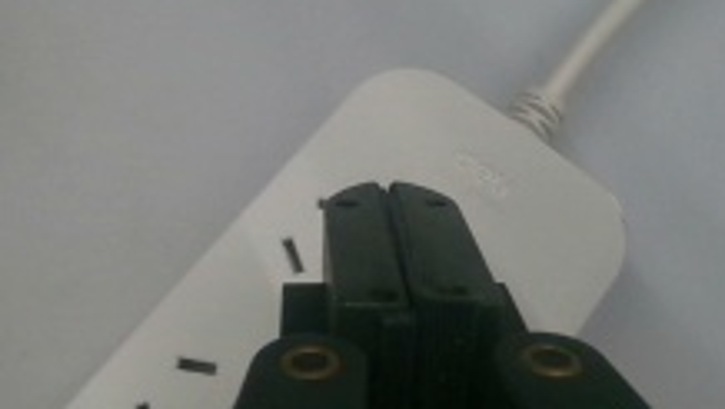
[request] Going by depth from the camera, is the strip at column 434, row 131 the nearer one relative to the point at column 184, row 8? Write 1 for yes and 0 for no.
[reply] 1
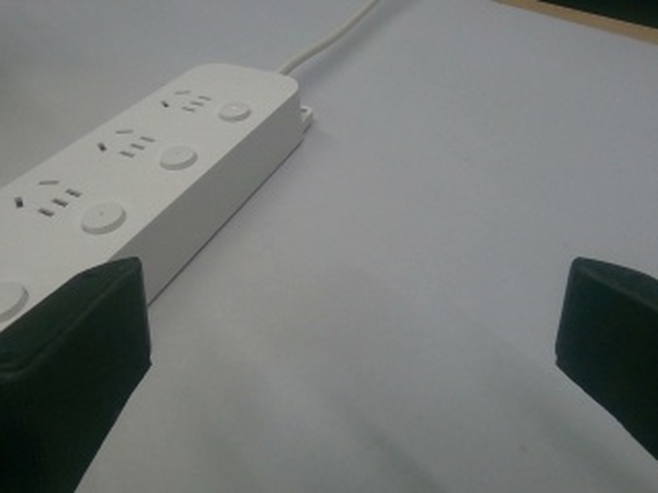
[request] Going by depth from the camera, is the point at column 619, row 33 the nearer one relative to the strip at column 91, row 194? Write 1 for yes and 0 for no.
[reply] 0
